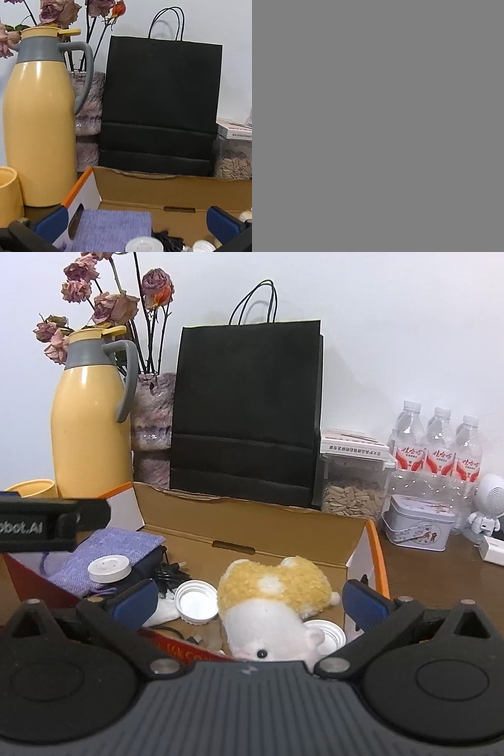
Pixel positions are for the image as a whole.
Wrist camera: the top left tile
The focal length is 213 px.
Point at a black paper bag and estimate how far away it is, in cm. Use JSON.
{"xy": [160, 105], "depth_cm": 45.1}
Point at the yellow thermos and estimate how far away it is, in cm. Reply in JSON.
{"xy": [40, 134], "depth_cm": 31.4}
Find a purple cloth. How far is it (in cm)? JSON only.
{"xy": [109, 233], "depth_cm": 24.8}
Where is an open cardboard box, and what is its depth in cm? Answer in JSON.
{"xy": [178, 188], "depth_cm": 36.3}
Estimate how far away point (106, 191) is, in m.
0.372
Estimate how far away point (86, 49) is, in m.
0.309
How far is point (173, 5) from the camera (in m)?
0.463
